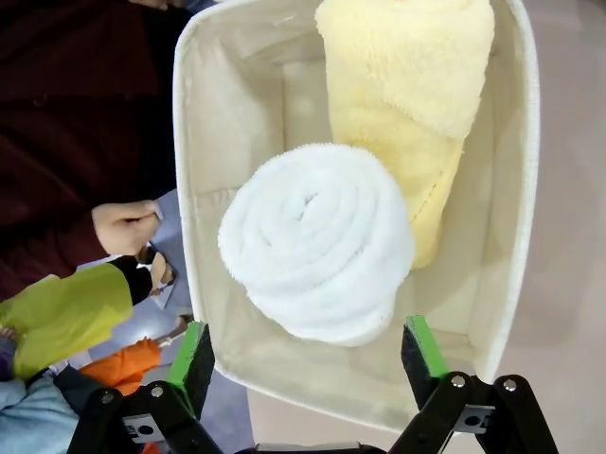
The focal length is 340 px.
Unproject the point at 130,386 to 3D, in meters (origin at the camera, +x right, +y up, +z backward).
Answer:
(-0.758, -0.678, -1.275)

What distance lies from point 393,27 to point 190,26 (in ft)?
0.481

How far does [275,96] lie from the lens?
0.988ft

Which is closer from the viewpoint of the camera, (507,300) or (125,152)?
(507,300)

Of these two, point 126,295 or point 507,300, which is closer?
point 507,300

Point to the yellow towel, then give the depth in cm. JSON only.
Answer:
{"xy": [408, 85], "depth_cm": 12.7}

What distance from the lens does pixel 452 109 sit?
13.5 cm

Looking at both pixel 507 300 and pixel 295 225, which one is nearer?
pixel 295 225

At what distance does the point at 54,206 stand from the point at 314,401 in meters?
0.424

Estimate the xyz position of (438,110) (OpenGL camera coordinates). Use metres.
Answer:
(0.059, 0.053, -0.135)

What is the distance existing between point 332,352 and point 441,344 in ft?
0.341

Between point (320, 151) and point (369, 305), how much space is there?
6.9cm

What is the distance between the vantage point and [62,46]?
296 mm

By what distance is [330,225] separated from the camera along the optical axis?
129 millimetres

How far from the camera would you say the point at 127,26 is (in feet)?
1.246

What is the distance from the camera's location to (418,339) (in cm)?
12.2

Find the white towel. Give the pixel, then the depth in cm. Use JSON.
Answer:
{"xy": [318, 242], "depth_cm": 13.0}

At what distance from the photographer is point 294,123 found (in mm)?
324

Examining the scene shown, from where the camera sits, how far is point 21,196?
1.126 feet
